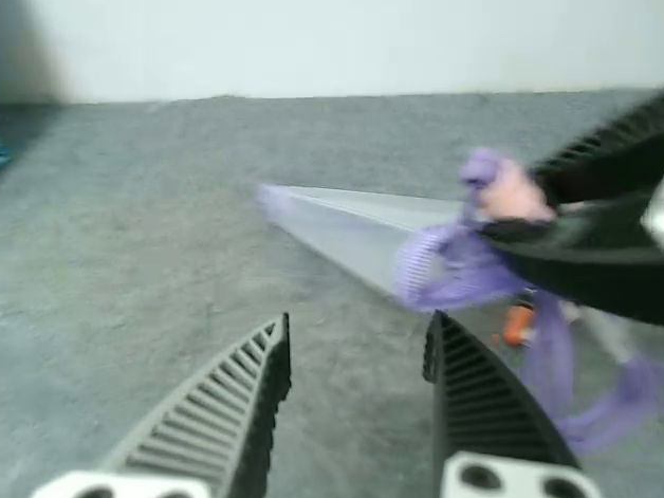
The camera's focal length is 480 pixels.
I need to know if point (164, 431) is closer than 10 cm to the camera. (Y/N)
Y
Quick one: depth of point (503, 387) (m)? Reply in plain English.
Point (503, 387) lies at roughly 0.096 m from the camera.
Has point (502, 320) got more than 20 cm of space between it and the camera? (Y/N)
Y
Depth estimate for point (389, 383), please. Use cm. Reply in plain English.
The distance from the camera to point (389, 383) is 28.6 cm.
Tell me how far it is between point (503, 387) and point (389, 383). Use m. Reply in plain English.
Between point (503, 387) and point (389, 383), the distance is 0.197 m.
